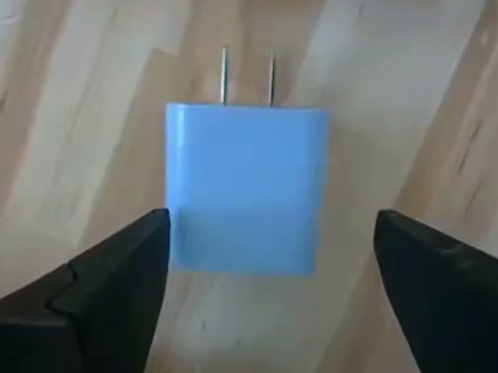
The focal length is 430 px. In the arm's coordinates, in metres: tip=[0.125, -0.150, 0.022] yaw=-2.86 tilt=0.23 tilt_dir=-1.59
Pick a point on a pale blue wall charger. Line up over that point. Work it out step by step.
Pale blue wall charger: pixel (245, 150)
Spot straight below the gripper: (275, 228)
Gap right in the image ≈ -0.008 m
Gap up in the image ≈ 0.020 m
Image right, in the arm's axes = (cos(yaw), sin(yaw)) = (cos(-2.86), sin(-2.86)) = (-0.961, -0.278)
Image up, in the arm's axes = (-sin(yaw), cos(yaw)) = (0.278, -0.961)
Move = gap right * image right + gap up * image up = -0.008 * (-0.961, -0.278) + 0.020 * (0.278, -0.961) = (0.013, -0.017) m
New position = tip + move = (0.125, -0.150) + (0.013, -0.017) = (0.138, -0.167) m
Length of the move = sqrt(0.013^2 + (-0.017)^2) = 0.021 m
Lined up already (within 0.02 m)? 0.021 >= 0.02, so no
